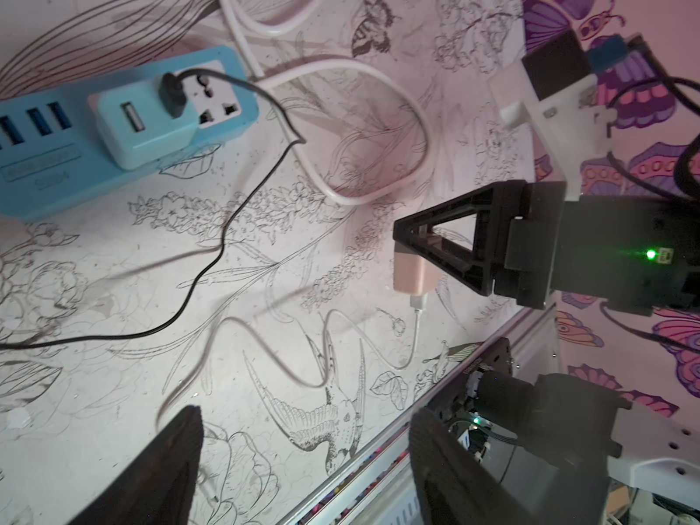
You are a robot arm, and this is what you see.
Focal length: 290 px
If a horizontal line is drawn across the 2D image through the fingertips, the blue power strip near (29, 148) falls above it.
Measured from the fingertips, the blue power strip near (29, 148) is 7 inches away.
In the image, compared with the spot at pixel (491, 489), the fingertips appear higher.
